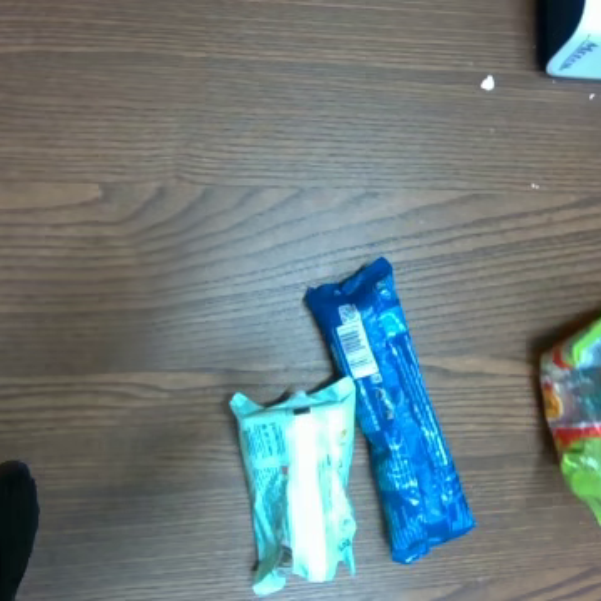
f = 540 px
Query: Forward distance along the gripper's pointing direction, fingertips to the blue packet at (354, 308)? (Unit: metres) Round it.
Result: 0.25
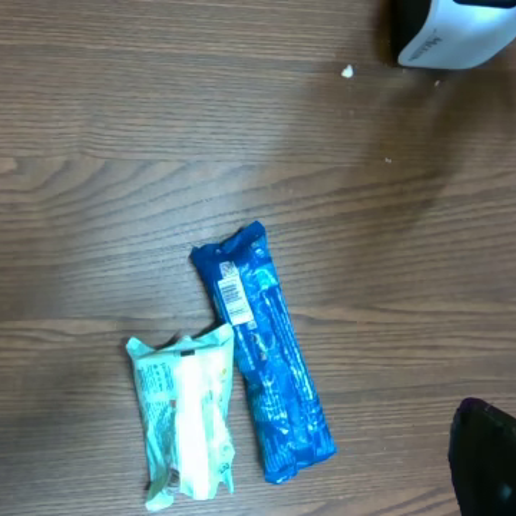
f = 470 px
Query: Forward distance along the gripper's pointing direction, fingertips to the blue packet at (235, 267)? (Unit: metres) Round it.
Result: 0.24
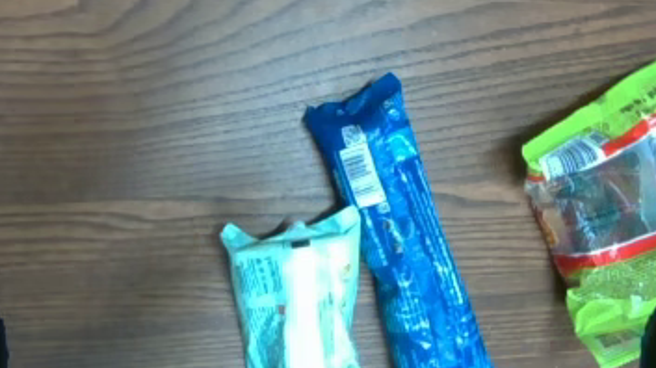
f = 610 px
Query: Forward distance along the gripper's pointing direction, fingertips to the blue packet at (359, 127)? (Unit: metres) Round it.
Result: 0.25
